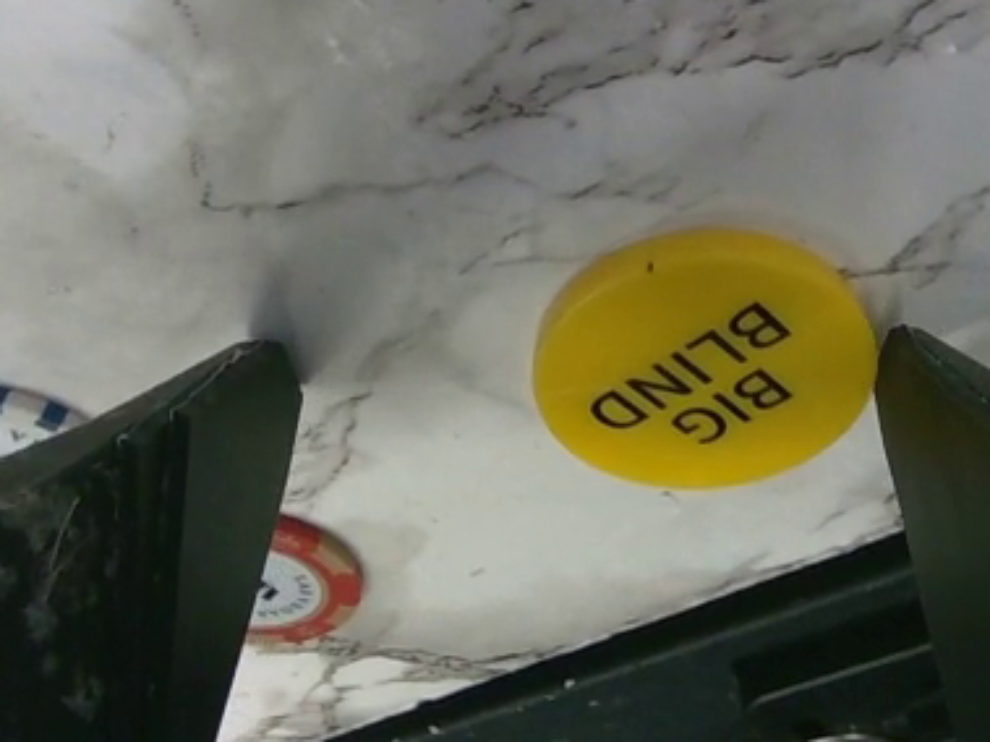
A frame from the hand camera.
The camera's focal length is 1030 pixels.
Q1. Relative to the gripper, how far over to the left or right is the yellow disc? Use inches. Use signs: + is left.
A1. -0.7

Q2. Is the red-and-white chip within a radius of 2 inches around the gripper fingertips? True or false?
A2. False.

Q3. For this image, determine the depth of the yellow disc. Use inches.
A3. 5.8

